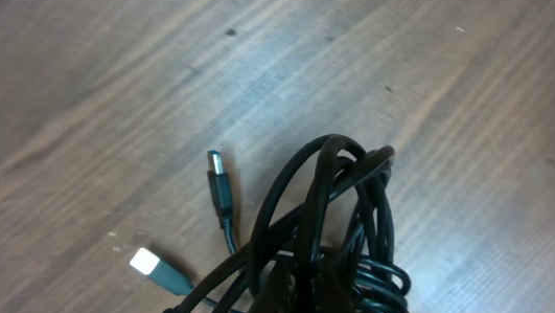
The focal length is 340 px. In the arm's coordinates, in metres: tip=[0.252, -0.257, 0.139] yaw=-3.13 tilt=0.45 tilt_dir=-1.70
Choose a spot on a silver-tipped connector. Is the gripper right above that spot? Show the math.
Silver-tipped connector: pixel (215, 159)
Going straight down, the gripper lands at: (292, 202)
Error right in the image ≈ -0.053 m
Error up in the image ≈ 0.030 m
Image right, in the arm's axes = (cos(yaw), sin(yaw)) = (cos(-3.13), sin(-3.13)) = (-1.000, -0.012)
Image up, in the arm's axes = (-sin(yaw), cos(yaw)) = (0.012, -1.000)
Move = error right * image right + error up * image up = -0.053 * (-1.000, -0.012) + 0.030 * (0.012, -1.000) = (0.053, -0.029) m
Goal = tip + move = (0.252, -0.257) + (0.053, -0.029) = (0.305, -0.286) m
Distance to move = sqrt(0.053^2 + (-0.029)^2) = 0.060 m
Lined up (within 0.02 m)? 0.060 >= 0.02, so no
